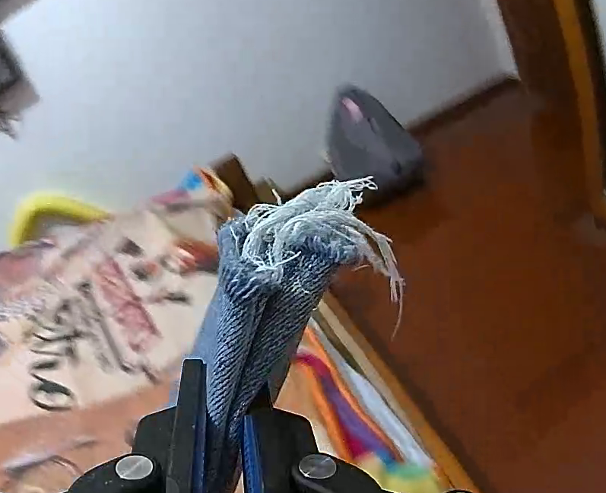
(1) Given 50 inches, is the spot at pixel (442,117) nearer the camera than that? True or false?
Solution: False
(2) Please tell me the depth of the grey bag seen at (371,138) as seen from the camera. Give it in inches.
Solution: ~61.6 inches
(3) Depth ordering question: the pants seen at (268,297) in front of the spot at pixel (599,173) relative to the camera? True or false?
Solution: True
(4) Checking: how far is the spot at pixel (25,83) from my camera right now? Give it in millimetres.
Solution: ~1336 millimetres
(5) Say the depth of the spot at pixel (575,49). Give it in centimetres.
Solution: ~85.5 centimetres
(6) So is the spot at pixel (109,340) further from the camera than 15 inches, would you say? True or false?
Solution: True
